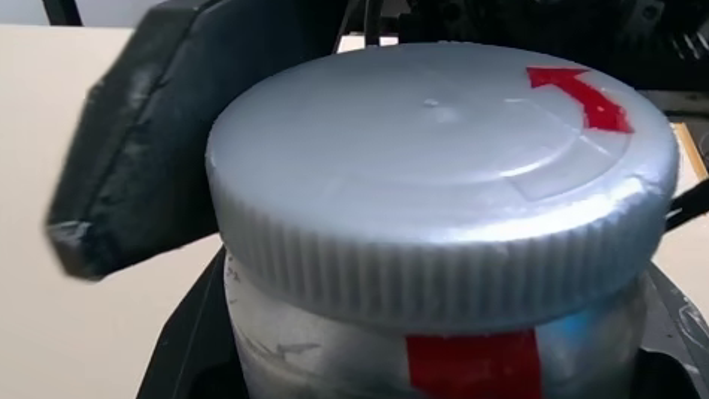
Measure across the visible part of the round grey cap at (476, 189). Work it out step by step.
Real size ~ 5.8 cm
Edge pixels: (212, 189), (673, 189)
Size in pixels = 673 - 212 = 461 px
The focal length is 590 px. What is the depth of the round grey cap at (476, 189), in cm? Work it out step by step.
Distance from the camera = focal length * real size / size in pixels = 590 * 5.8 / 461 = 7.4 cm
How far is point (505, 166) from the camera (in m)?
0.07
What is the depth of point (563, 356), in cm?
7.2
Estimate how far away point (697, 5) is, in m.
0.12
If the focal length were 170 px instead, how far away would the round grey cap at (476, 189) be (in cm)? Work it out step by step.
Distance from the camera = focal length * real size / size in pixels = 170 * 5.8 / 461 = 2.1 cm
